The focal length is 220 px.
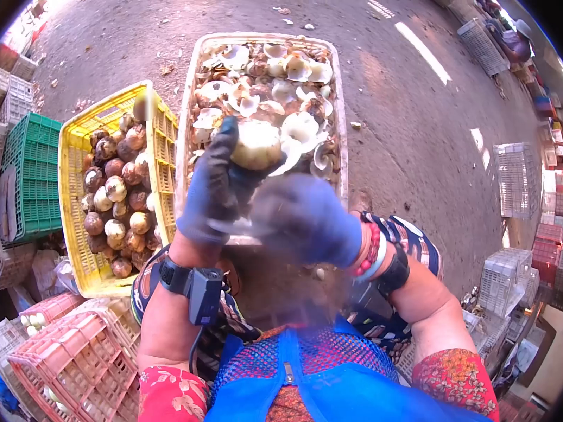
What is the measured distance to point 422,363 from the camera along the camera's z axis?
168mm

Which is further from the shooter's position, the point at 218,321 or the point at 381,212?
the point at 381,212

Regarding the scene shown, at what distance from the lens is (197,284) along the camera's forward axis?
201mm

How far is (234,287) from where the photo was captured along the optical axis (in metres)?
0.58

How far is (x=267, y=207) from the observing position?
0.624 ft

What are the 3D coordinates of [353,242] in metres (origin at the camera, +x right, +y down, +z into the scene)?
(0.080, 0.034, 0.230)

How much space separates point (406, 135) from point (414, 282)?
79.0cm

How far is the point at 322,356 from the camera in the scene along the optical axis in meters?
0.22

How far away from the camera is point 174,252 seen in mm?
226

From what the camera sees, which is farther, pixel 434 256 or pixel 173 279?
pixel 434 256

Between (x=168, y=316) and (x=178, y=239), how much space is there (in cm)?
9.7

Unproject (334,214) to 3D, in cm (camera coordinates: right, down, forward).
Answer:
(5.3, 0.3, 21.7)

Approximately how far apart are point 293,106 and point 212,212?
1.133 feet

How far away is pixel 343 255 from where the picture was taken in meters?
0.23

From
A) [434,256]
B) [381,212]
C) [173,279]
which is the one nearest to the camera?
[173,279]

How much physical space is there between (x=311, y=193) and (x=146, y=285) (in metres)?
0.26

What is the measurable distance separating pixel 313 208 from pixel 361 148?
651 mm

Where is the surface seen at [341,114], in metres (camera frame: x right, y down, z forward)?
(0.135, -0.219, 0.441)

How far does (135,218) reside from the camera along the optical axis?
0.49 m

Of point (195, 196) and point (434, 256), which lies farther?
point (434, 256)

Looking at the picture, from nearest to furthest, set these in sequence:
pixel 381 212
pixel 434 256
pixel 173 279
pixel 173 279 → pixel 434 256 → pixel 381 212

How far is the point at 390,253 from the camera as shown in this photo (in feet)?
0.81

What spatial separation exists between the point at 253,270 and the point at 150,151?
0.48 metres
